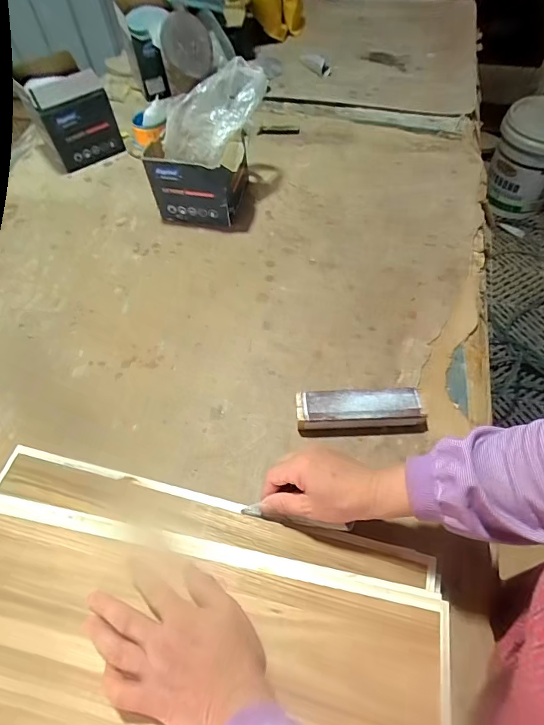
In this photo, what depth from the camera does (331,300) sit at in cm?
62.7

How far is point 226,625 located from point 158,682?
0.211 feet

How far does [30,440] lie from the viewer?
1.737 feet

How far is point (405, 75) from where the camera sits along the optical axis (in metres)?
0.935

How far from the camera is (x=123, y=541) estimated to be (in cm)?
40.6

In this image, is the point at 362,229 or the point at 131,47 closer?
the point at 362,229

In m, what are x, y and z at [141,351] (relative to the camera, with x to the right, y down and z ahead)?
(-0.184, -0.016, 0.586)

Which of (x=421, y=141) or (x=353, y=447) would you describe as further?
(x=421, y=141)

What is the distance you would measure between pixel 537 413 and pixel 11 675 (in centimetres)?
145.4

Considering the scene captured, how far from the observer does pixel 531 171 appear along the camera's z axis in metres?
1.621

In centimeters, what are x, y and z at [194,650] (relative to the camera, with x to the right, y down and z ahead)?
(-6.1, 22.8, 32.7)

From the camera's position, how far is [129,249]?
68.5cm

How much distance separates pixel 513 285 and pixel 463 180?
1.007 meters

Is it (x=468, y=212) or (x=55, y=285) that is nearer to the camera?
(x=55, y=285)

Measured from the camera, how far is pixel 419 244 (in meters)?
0.688

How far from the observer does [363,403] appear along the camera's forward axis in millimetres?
503

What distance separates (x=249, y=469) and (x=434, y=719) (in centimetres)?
27.8

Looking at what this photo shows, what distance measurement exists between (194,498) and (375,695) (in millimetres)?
236

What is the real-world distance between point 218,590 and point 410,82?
1058 millimetres

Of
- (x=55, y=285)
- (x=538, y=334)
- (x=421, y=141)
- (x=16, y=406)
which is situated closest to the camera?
(x=16, y=406)

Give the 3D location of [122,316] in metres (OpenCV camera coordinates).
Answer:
(-0.223, -0.069, 0.615)

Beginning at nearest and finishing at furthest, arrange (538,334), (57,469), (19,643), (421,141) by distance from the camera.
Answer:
(19,643) < (57,469) < (421,141) < (538,334)

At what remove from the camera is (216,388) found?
1.813ft
